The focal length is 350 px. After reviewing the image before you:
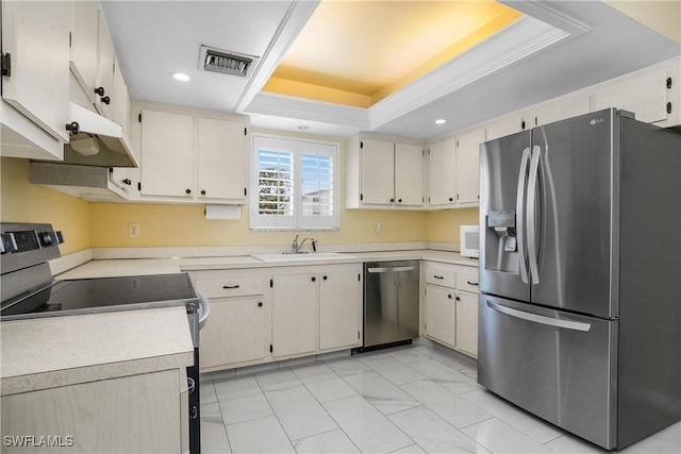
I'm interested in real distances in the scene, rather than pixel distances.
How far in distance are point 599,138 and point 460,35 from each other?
1268 millimetres

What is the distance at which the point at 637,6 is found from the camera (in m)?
1.74

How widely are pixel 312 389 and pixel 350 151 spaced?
7.75ft

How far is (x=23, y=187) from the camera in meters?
1.62

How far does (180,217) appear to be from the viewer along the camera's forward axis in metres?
3.18

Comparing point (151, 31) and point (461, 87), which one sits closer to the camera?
point (151, 31)

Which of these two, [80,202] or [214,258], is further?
[214,258]

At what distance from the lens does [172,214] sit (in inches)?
124

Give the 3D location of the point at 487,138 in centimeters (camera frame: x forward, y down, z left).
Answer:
(322, -81, -135)

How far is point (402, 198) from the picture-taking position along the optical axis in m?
3.86

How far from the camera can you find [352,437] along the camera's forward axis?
2023 mm

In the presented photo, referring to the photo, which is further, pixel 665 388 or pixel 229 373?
pixel 229 373

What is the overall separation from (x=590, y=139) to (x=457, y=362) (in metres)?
2.13

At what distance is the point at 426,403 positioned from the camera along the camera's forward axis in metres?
2.41

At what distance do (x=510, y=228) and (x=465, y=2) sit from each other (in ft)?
4.76

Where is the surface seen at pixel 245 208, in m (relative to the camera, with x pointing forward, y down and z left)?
(3.42, -0.18, 0.92)

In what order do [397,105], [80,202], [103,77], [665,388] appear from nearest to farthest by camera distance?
1. [103,77]
2. [665,388]
3. [80,202]
4. [397,105]

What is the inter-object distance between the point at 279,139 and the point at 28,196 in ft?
7.20

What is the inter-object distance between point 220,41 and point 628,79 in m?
2.50

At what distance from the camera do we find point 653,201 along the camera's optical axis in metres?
1.98

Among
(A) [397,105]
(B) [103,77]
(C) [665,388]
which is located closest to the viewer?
(B) [103,77]

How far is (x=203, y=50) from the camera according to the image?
2039 millimetres

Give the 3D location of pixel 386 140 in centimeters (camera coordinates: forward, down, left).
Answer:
(377, -92, -50)
